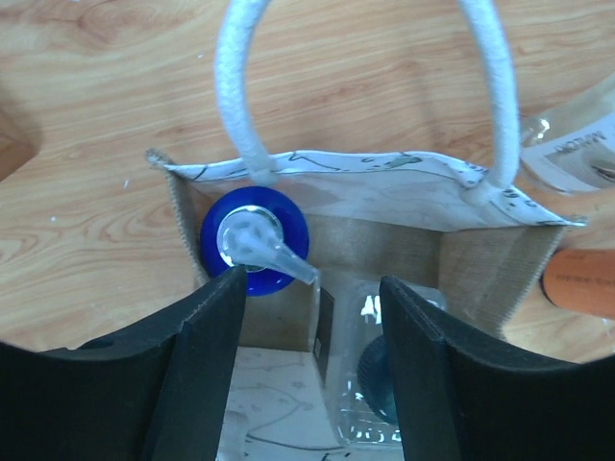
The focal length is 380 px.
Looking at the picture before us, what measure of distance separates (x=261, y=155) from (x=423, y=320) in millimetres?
97

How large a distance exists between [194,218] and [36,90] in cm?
23.3

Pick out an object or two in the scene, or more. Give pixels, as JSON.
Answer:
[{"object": "clear packet", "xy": [369, 394]}]

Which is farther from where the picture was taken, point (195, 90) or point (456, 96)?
point (456, 96)

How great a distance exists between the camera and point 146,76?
315 mm

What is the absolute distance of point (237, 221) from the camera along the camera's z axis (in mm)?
145

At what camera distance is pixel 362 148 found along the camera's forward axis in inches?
13.05

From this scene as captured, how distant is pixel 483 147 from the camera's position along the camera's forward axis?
343 millimetres

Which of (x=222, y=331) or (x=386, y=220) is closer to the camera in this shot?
(x=222, y=331)

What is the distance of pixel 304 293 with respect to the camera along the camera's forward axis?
0.32m

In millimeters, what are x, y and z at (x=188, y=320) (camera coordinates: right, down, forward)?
(-31, 21, 92)

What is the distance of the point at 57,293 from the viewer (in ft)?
0.99

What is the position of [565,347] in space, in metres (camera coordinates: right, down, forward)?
(0.234, 0.105, 0.344)

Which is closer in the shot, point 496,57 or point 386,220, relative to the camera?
point 496,57

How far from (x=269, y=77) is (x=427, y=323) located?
28.9 centimetres

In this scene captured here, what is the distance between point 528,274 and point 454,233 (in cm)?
11.6

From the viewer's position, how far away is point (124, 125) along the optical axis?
0.31 m

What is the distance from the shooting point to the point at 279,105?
0.33 m
